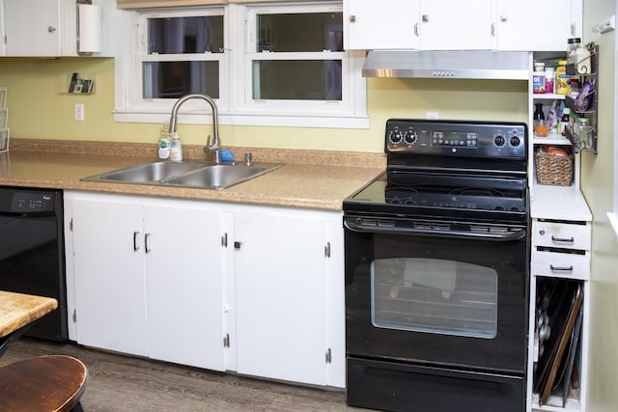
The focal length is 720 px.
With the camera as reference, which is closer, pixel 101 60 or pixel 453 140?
pixel 453 140

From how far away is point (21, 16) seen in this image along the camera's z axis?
12.7 ft

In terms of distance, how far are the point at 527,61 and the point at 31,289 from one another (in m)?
2.44

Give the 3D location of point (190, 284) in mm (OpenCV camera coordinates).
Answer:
(-507, 335, 3084)

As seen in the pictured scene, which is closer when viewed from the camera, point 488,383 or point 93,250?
point 488,383

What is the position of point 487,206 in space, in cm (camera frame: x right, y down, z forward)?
(66, 0, 266)

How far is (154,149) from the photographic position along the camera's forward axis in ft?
13.1

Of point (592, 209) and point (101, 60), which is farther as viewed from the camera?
point (101, 60)

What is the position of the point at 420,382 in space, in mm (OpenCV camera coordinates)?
(429, 680, 2770)

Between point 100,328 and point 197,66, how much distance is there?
4.88 ft

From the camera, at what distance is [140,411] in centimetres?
290

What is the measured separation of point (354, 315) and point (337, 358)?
243 millimetres

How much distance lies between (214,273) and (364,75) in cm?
105

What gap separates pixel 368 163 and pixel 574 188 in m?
0.97

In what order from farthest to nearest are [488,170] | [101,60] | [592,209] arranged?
[101,60] > [488,170] > [592,209]

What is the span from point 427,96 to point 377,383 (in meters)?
1.37

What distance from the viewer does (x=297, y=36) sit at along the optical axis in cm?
368

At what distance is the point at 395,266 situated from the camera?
273 centimetres

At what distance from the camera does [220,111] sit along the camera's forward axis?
380cm

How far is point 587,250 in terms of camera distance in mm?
2641

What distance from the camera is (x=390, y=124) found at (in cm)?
334

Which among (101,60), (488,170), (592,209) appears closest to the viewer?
(592,209)

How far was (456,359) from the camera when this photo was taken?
8.86 feet
